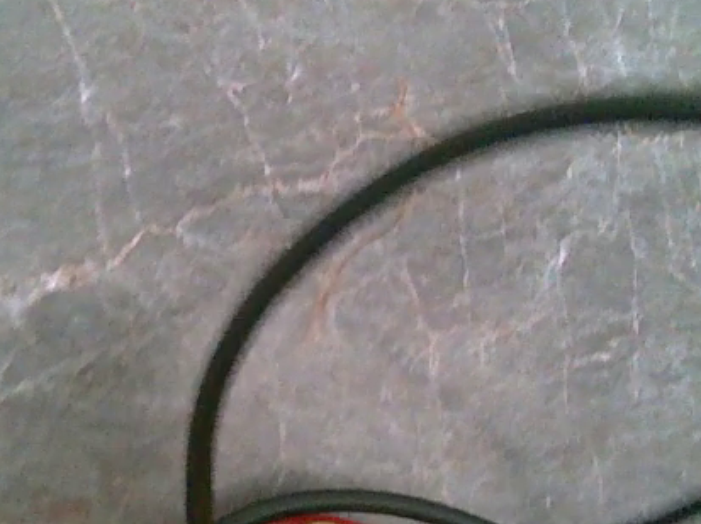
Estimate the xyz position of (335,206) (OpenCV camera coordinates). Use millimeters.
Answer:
(-3, -9, 105)

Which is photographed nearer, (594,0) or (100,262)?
(100,262)

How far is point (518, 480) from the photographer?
0.363 feet

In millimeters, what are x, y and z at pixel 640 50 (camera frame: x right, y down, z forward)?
(56, -41, 135)

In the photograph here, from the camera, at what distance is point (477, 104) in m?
0.119

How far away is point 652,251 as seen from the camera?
12.9 centimetres

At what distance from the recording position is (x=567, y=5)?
5.12 inches

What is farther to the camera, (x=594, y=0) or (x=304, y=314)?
(x=594, y=0)

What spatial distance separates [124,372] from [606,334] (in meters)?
0.084

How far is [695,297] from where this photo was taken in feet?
0.432

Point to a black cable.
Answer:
[279,273]

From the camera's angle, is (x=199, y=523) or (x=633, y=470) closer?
(x=199, y=523)

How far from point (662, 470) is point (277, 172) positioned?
8.8 centimetres

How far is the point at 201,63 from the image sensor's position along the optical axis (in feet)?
0.330

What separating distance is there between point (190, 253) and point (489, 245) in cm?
5.0

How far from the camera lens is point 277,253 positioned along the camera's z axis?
0.100 metres

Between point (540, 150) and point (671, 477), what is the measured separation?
0.064m

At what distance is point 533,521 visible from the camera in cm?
11.0
